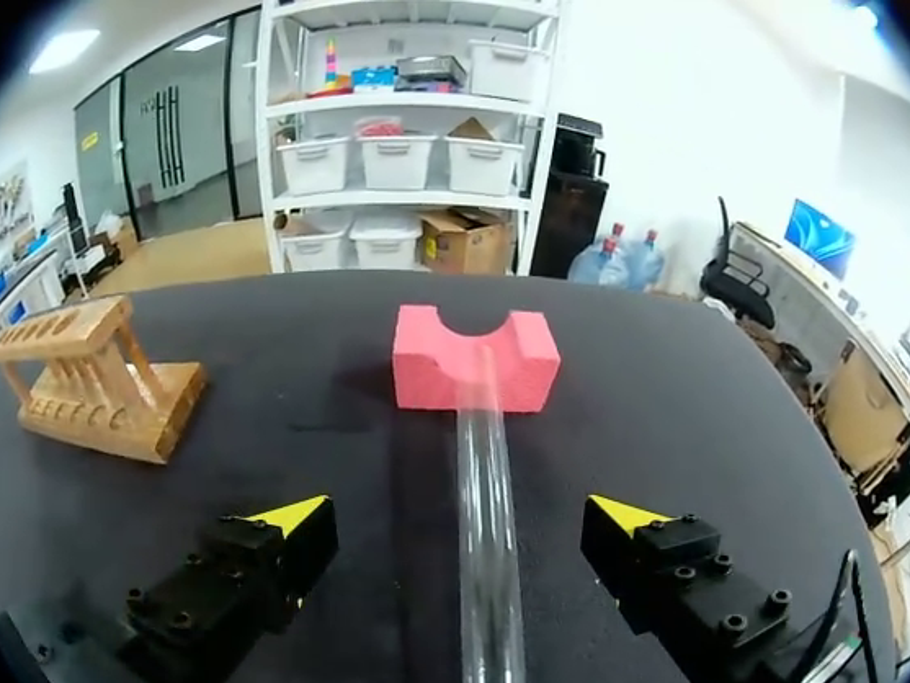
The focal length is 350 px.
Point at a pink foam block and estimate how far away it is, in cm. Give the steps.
Location: (435, 360)
Edge pixels: (393, 356), (558, 363)
Size in pixels = sqrt((558 - 393)**2 + (363 - 356)**2) = 165 px
Physical size ~ 7.9 cm
Distance = focal length * physical size / size in pixels = 350 * 7.9 / 165 = 16.8 cm
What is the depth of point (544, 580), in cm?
12.1
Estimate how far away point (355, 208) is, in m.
1.538
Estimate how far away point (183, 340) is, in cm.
20.0
